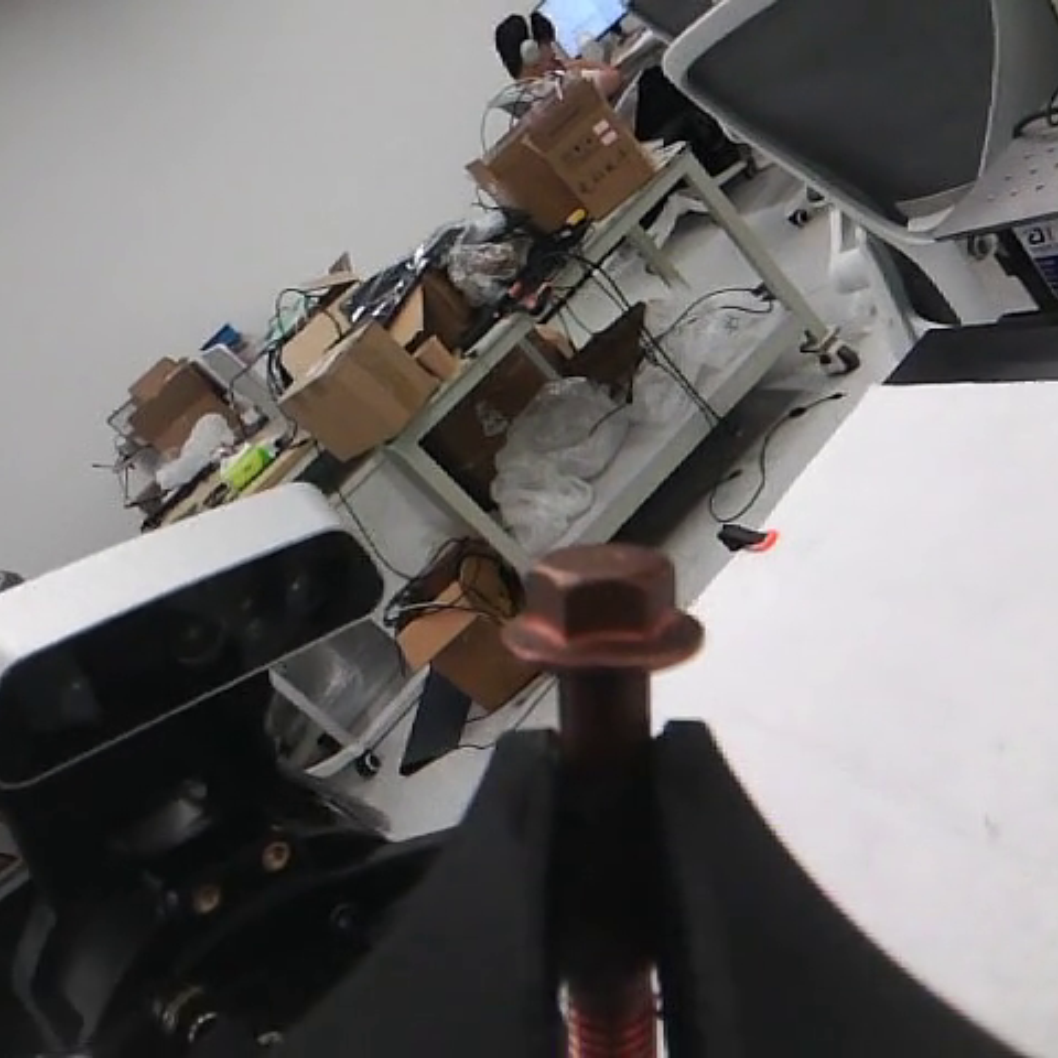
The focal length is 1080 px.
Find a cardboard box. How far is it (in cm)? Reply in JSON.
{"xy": [569, 159], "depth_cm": 216.7}
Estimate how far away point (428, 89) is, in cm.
342.6
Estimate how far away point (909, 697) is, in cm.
57.3
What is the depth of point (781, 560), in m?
0.746
